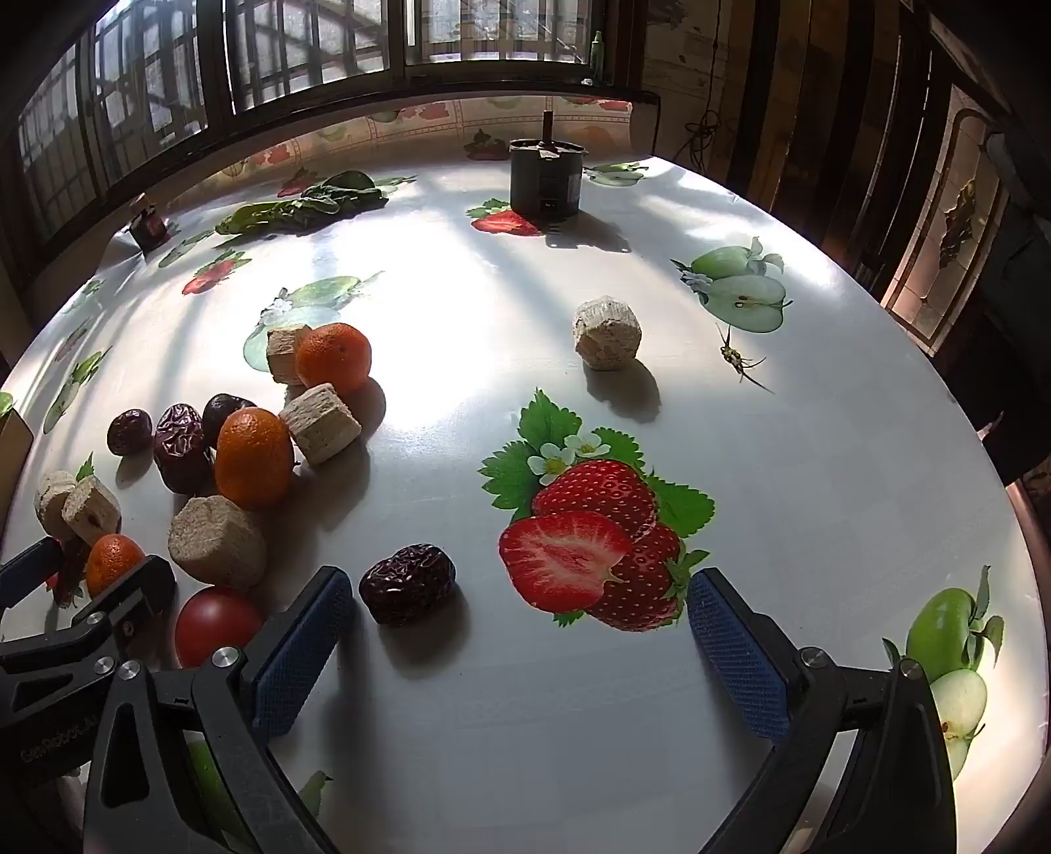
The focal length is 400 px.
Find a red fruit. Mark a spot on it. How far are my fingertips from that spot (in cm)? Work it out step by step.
Where the fingertips would meet: pixel (522, 564), depth ≈ 12.9 cm
Red fruit: pixel (559, 558), depth ≈ 11.7 cm
Ahead = object depth - fingertip depth = 11.7 - 12.9 = -1.2 cm
Right of the fingertips ≈ 1.1 cm
Down from the fingertips ≈ -0.5 cm
Straight-line distance = sqrt(ahead^2 + right^2 + down^2) = sqrt((-1.2)^2 + 1.1^2 + (-0.5)^2) = 1.7 cm
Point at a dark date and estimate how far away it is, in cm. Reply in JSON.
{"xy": [406, 585], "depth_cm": 9.7}
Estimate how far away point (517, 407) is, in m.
0.15
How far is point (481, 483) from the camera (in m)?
0.13
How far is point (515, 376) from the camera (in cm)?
16.3
